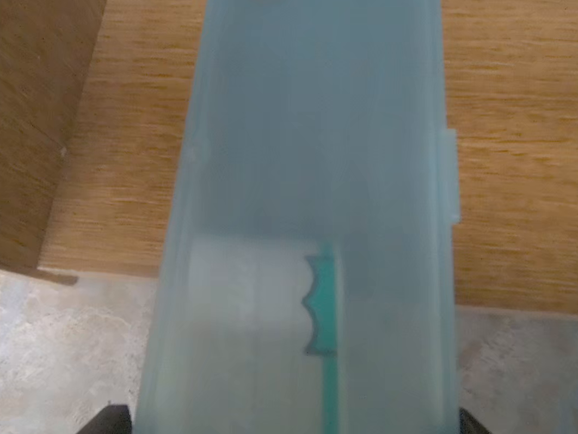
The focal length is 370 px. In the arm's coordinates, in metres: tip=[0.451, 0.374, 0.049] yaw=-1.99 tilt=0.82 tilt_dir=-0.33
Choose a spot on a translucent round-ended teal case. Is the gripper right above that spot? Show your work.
Translucent round-ended teal case: at (318, 95)
Spot straight below the gripper: (287, 417)
Error right in the image: about 0.010 m
Error up in the image: about 0.085 m
Image right, in the arm's axes = (cos(yaw), sin(yaw)) = (cos(-1.99), sin(-1.99)) = (-0.407, -0.913)
Image up, in the arm's axes = (-sin(yaw), cos(yaw)) = (0.913, -0.407)
Move = error right * image right + error up * image up = 0.010 * (-0.407, -0.913) + 0.085 * (0.913, -0.407) = (0.074, -0.044) m
Goal = tip + move = (0.451, 0.374) + (0.074, -0.044) = (0.525, 0.330) m
Distance to move = sqrt(0.074^2 + (-0.044)^2) = 0.086 m
Lined up (within 0.02 m)? 0.086 >= 0.02, so no
